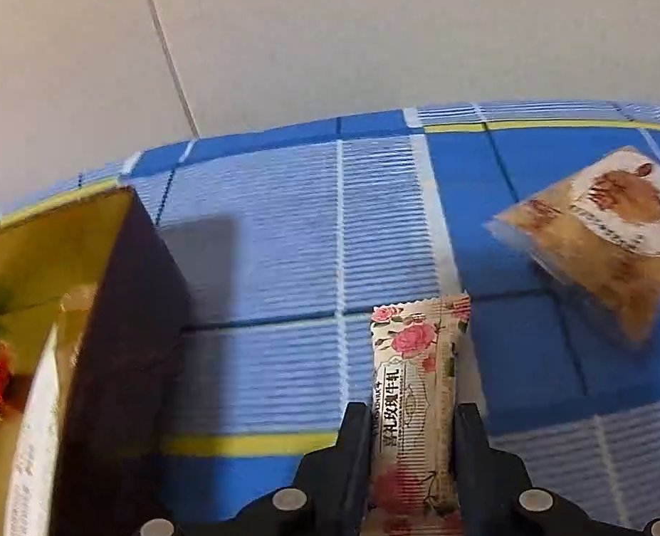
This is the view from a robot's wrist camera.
Is the spot at (606,392) or is the spot at (71,383) the farther one from the camera?
a: the spot at (71,383)
b: the spot at (606,392)
b
Estimate depth: the spot at (640,348).
a: 12.0 centimetres
b: 22.2 centimetres
c: 6.5 centimetres
d: 3.5 centimetres
a
Which sits closer to the camera, the spot at (271,458) or the spot at (334,519), in this frame?
a: the spot at (334,519)
b: the spot at (271,458)
a
What is the depth value of the spot at (352,342)?
a: 31.7 centimetres
b: 14.8 centimetres
b
The spot at (164,407): less than 22 centimetres from camera?
a: No
b: Yes
b
What is the direct line distance between the spot at (271,458) and the spot at (71,383)?
a: 13.0 centimetres
b: 6.5 centimetres
c: 9.2 centimetres
d: 4.6 centimetres
b
